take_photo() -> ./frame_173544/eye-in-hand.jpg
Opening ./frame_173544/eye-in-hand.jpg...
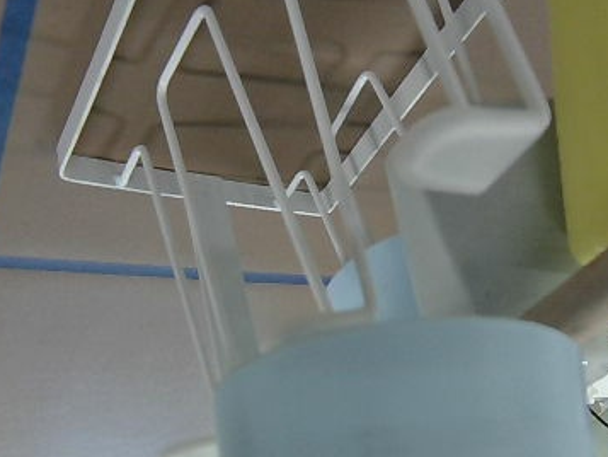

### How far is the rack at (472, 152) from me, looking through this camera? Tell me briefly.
I'd estimate 13.5 cm.

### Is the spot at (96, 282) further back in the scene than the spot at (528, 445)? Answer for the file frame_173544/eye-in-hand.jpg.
yes

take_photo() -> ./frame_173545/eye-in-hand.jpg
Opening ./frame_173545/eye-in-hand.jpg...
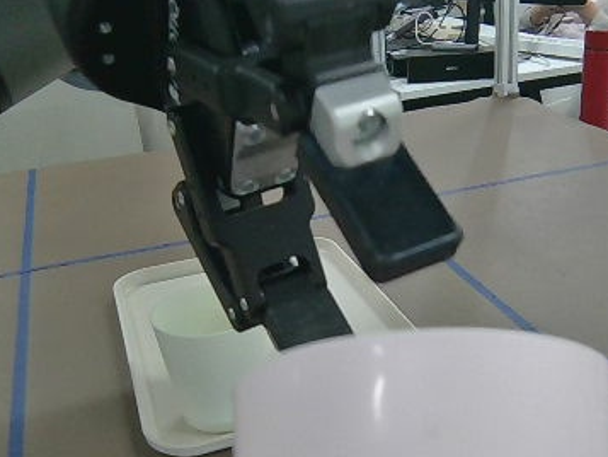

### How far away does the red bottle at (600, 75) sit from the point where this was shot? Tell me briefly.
122.3 cm or so.

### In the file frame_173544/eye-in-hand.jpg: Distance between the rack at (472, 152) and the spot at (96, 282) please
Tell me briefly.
Just about 32.4 cm.

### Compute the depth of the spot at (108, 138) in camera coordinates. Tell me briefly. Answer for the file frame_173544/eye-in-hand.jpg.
The depth is 33.9 cm.

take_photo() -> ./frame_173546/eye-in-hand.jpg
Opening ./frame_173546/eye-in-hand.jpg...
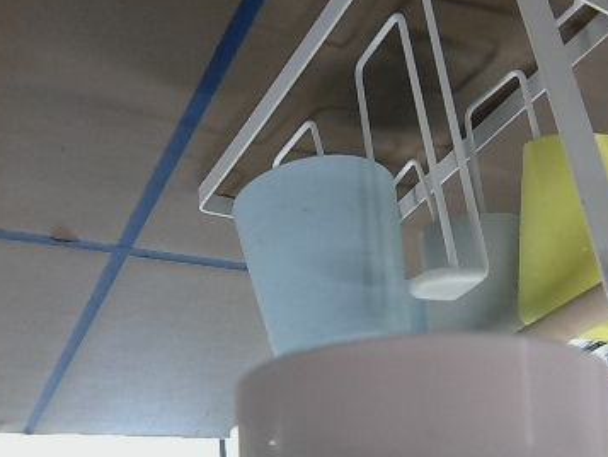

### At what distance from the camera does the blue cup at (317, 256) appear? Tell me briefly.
31.9 cm, roughly.

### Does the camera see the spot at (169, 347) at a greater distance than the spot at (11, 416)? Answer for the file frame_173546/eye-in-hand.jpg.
no

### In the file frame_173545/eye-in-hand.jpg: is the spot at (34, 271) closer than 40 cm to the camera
no

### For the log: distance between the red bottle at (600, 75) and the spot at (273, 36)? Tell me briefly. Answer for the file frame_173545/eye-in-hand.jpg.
Estimated: 114.3 cm.

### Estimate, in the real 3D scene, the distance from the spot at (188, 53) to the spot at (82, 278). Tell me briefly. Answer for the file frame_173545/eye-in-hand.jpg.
Approximately 59.7 cm.

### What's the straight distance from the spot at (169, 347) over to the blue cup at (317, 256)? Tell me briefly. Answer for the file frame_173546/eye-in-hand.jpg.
roughly 40.0 cm

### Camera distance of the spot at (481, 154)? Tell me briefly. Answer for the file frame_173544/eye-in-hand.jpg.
The depth is 13.6 cm.

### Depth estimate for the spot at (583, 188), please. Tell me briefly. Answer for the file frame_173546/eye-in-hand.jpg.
I'd estimate 28.8 cm.

